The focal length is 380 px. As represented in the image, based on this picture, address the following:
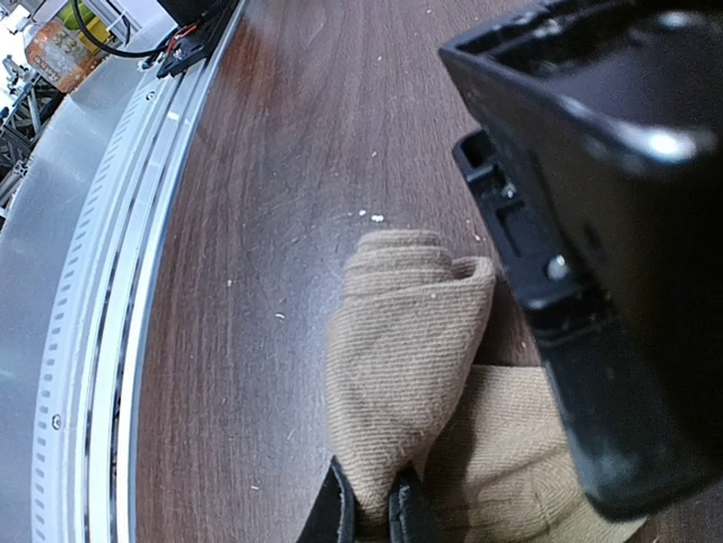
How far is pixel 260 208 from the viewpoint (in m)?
0.168

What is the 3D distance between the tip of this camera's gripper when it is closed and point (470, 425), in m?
0.029

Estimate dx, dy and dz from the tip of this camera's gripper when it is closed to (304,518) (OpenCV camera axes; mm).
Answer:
(-22, 27, 14)

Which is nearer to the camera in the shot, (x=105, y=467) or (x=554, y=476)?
(x=554, y=476)

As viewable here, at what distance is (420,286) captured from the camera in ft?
0.281

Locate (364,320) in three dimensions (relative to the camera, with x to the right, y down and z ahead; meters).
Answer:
(-0.001, 0.011, 0.082)

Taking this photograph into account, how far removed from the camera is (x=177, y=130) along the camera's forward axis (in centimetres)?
23.9

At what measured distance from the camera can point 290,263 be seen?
0.488 feet

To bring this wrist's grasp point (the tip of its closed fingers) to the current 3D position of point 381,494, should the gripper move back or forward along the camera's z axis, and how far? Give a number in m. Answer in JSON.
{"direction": "back", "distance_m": 0.024}

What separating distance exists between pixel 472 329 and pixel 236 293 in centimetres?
10.4

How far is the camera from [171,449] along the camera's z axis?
0.445ft

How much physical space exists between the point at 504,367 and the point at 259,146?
6.28 inches

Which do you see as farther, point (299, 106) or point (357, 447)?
point (299, 106)

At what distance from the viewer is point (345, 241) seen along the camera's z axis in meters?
0.142

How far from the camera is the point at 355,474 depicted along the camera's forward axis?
69 mm

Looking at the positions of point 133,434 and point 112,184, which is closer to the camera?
point 133,434

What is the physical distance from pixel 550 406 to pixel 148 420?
0.534 feet

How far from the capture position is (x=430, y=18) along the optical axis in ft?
0.602

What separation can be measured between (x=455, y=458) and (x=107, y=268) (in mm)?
226

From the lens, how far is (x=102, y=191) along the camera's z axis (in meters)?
0.253

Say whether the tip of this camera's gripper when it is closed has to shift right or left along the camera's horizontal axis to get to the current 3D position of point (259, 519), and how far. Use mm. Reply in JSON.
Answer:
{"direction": "left", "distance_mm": 39}

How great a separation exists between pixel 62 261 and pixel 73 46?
23.34 inches

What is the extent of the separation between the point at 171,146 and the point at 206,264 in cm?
12.0

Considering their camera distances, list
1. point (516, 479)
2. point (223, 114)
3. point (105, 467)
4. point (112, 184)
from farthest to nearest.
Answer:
point (112, 184) → point (223, 114) → point (105, 467) → point (516, 479)

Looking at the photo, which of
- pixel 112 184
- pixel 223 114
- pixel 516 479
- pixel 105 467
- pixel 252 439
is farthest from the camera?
pixel 112 184

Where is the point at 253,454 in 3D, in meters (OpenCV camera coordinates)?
(-0.040, 0.066, 0.121)

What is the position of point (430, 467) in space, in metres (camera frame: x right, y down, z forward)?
(0.017, 0.053, 0.091)
